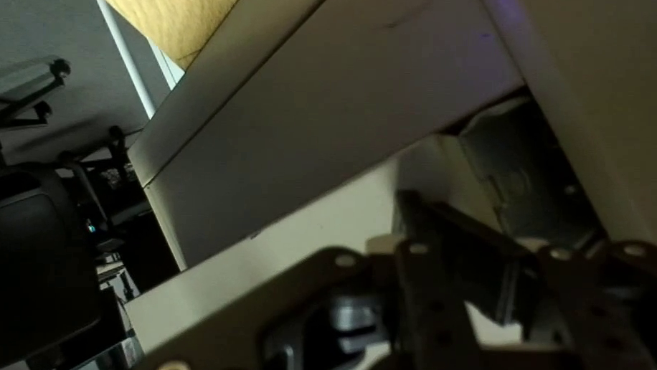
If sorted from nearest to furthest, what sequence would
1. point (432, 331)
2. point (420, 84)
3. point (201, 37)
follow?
point (432, 331)
point (420, 84)
point (201, 37)

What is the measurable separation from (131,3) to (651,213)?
0.249m

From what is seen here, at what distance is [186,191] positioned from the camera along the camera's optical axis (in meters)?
0.432

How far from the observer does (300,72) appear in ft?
0.958

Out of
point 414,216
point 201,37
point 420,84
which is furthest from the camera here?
point 201,37

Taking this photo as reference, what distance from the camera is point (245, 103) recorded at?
1.104 feet

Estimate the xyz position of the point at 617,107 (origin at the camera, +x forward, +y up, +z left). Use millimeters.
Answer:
(199, 29, -108)

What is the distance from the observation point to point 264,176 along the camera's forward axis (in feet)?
1.134

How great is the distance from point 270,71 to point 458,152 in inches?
6.60

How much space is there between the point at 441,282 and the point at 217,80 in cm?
27.6

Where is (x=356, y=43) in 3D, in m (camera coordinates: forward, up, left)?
(0.256, 0.069, -0.014)

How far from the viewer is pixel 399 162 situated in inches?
7.08

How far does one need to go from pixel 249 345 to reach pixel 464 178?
10.2cm

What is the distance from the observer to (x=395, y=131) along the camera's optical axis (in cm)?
25.3

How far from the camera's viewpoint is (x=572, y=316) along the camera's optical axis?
0.095 m

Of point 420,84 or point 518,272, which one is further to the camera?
point 420,84

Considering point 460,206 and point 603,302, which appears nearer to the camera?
point 603,302

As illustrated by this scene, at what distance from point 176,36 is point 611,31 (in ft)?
0.770

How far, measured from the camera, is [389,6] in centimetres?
23.6

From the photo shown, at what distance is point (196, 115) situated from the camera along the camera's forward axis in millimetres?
382

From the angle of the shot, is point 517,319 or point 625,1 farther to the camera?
point 625,1

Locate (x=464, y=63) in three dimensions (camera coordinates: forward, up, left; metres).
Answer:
(0.218, 0.051, -0.056)

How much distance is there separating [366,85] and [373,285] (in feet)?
0.511
